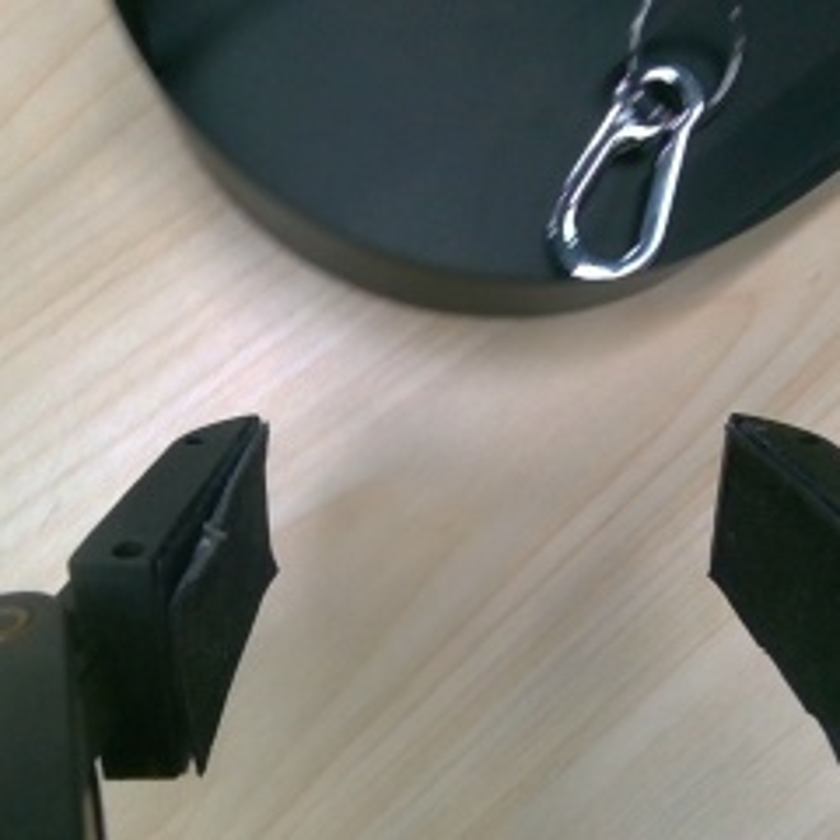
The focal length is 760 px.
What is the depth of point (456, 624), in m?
0.15
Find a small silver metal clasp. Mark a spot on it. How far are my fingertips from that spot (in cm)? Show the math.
Where the fingertips would meet: pixel (485, 470), depth ≈ 11.4 cm
Small silver metal clasp: pixel (652, 113), depth ≈ 16.3 cm
Forward = object depth - fingertip depth = 16.3 - 11.4 = 4.9 cm
Right of the fingertips ≈ 4.0 cm
Down from the fingertips ≈ -7.4 cm
Total distance = sqrt(forward^2 + right^2 + down^2) = sqrt(4.9^2 + 4.0^2 + (-7.4)^2) = 9.7 cm
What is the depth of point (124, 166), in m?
0.15
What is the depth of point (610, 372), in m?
0.16
